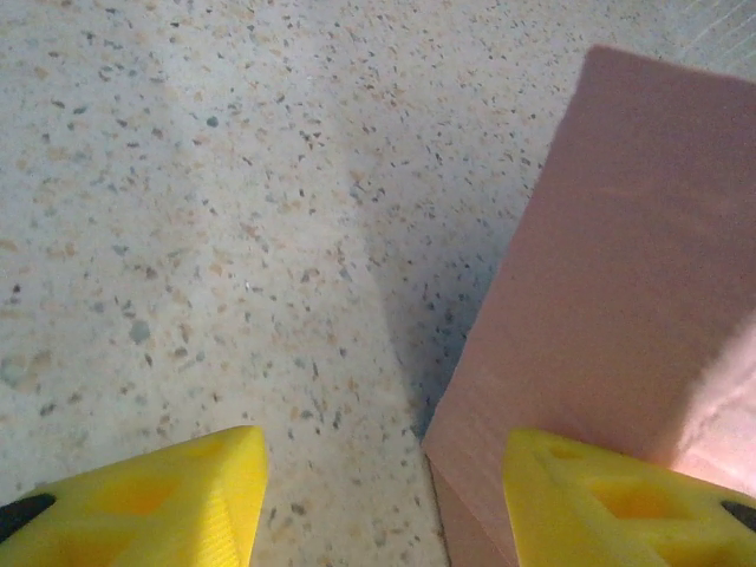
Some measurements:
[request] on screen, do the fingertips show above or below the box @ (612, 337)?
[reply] below
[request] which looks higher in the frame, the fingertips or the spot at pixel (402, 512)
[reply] the fingertips
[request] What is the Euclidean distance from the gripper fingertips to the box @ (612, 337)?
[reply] 4.9 cm
